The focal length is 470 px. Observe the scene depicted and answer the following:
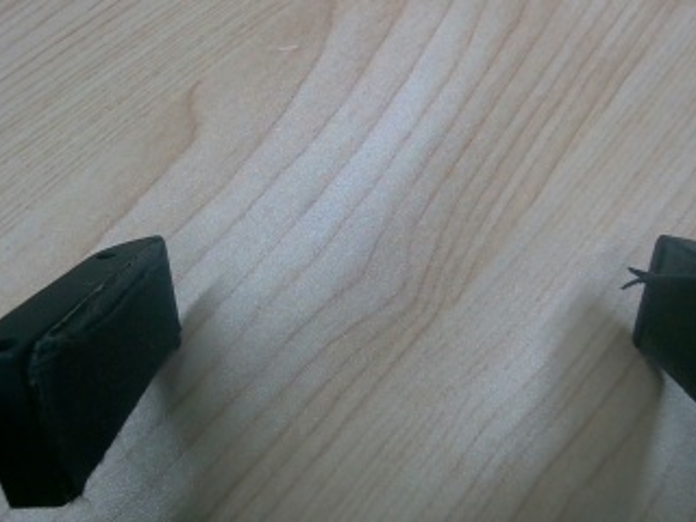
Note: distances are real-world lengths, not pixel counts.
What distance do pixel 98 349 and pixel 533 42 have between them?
125 millimetres

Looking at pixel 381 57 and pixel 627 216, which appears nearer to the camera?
pixel 627 216

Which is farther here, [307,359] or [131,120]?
[131,120]

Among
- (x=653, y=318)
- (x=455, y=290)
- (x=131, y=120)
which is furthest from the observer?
(x=131, y=120)

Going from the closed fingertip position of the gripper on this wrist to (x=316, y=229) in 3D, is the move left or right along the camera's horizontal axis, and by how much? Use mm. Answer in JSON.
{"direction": "left", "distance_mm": 22}

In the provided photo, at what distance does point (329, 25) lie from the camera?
13.0 cm

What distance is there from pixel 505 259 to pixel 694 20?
0.093m

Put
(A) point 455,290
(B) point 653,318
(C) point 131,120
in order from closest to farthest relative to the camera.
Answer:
(B) point 653,318, (A) point 455,290, (C) point 131,120

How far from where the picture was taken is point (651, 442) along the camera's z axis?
0.284ft

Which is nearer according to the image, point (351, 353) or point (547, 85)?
point (351, 353)

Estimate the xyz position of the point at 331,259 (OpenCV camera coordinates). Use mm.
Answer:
(-3, 0, 104)

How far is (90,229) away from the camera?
109 mm

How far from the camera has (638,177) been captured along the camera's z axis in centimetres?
10.8

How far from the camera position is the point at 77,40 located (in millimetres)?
131

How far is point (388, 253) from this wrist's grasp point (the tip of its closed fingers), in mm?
10

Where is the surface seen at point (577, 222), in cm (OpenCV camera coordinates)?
(5.2, -0.9, 10.4)

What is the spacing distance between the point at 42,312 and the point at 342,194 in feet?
0.211

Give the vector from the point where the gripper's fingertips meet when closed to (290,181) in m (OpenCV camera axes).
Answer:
(-0.029, -0.021, 0.001)

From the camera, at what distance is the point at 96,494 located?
8.8 cm

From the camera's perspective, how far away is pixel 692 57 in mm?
121

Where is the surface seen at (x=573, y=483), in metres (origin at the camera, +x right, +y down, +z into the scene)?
(0.042, 0.041, 0.085)

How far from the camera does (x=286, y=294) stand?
0.101 meters

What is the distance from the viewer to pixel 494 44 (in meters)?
0.125

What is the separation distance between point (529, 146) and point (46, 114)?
121 mm

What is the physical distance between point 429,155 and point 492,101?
0.077 ft

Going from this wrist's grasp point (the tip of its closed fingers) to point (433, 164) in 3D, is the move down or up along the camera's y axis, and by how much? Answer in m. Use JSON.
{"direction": "up", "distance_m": 0.025}

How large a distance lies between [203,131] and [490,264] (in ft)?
0.249
